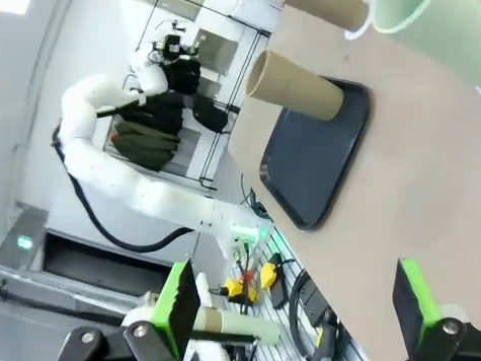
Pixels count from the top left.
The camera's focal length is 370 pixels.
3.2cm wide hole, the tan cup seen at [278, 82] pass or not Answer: nope
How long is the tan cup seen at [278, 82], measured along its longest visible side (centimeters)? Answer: 16.6cm
